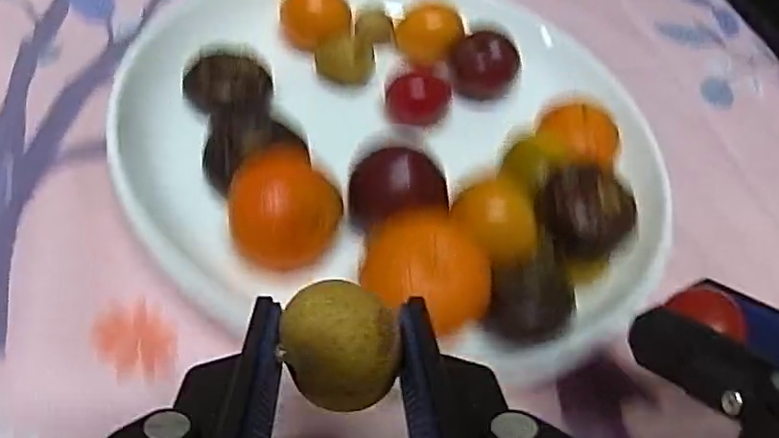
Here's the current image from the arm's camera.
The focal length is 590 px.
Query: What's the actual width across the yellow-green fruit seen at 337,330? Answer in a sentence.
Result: That'd be about 22 millimetres.
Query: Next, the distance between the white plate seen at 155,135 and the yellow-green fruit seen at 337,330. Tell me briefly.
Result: Just about 168 millimetres.
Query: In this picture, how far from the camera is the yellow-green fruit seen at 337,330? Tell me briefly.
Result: 107 millimetres from the camera.
